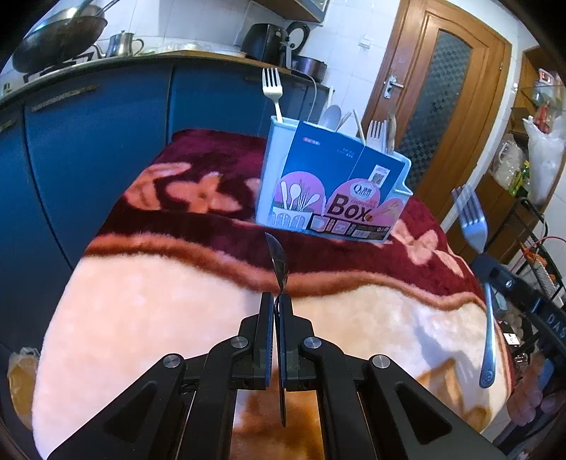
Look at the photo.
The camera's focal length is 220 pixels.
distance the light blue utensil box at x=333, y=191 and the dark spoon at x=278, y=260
approx 11.7 cm
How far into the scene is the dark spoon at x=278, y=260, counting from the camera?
I'd say 13.1 cm.
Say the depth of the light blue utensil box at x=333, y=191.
21.3 cm from the camera.
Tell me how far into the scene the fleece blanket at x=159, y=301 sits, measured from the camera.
Somewhere near 14.7 cm.
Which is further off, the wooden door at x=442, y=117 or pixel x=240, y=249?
The wooden door at x=442, y=117 lies farther out.
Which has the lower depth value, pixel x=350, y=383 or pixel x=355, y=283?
Going with pixel x=350, y=383.
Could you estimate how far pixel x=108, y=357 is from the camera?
It's roughly 10.1 cm from the lens.
